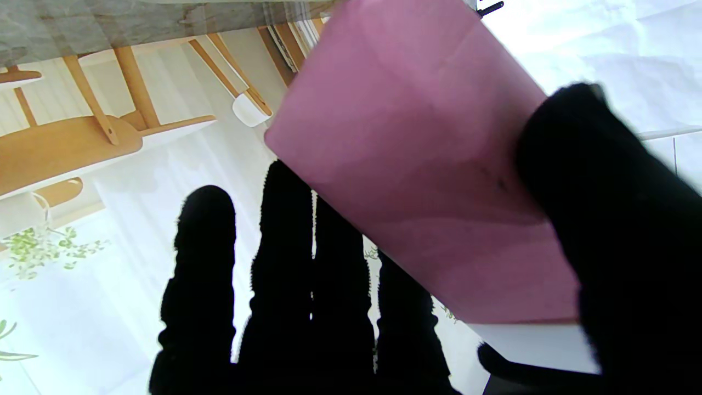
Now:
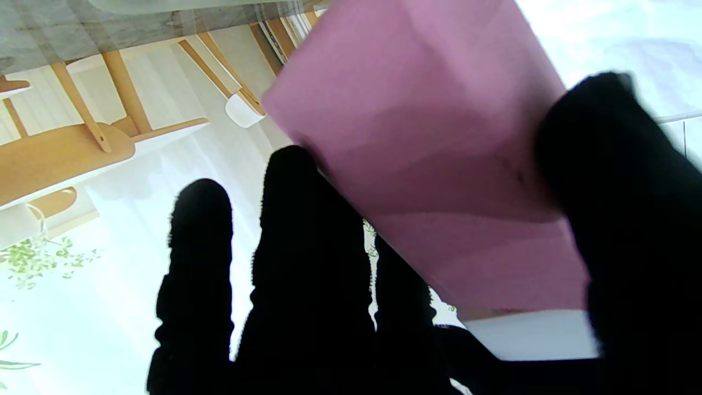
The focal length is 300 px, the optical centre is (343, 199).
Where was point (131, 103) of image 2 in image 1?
[140, 98]
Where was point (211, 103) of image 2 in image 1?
[219, 102]
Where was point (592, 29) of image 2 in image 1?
[585, 47]
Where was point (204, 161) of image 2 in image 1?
[210, 157]
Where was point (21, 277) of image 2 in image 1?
[22, 266]
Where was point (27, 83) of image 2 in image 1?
[39, 74]
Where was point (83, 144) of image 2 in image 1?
[91, 136]
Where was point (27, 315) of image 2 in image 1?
[26, 305]
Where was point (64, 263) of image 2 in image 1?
[66, 253]
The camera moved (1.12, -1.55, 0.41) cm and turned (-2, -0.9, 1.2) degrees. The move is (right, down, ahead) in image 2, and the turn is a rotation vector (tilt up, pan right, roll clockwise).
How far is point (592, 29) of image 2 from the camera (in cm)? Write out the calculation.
Match in image 1: (585, 47)
Lens distortion: small
Without the rotation = (585, 47) rotated by (2, 0.9, -1.2) degrees = (594, 26)
Disparity in y = 26 - 29 = -3 px, too small to triangulate
Estimated depth ≈ 119.4 cm
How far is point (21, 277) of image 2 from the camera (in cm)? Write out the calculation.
Match in image 1: (22, 266)
Lens distortion: too large to triangulate
Estimated depth ≈ 29.3 cm
